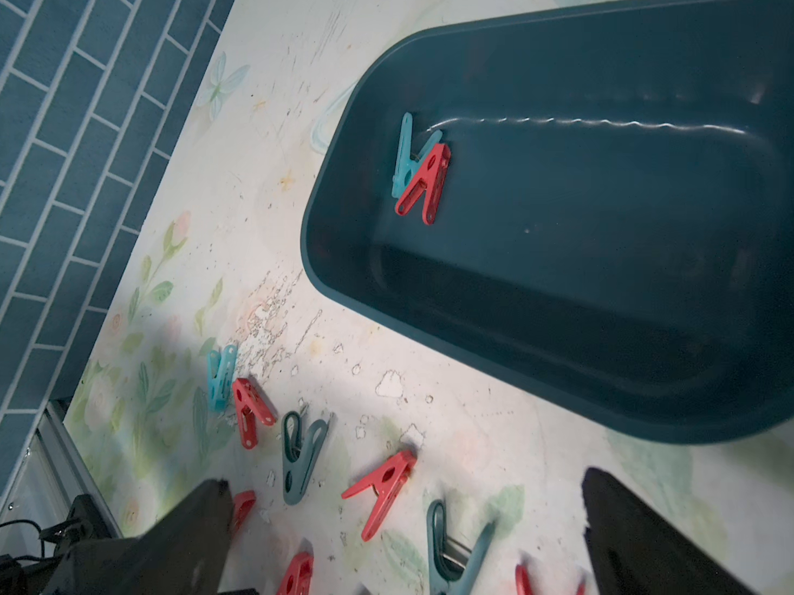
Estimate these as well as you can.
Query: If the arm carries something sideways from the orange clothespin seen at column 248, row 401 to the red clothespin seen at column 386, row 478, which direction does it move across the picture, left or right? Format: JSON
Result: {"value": "right"}
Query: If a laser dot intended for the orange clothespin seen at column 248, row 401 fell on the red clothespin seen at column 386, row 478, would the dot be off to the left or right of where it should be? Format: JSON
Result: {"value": "right"}
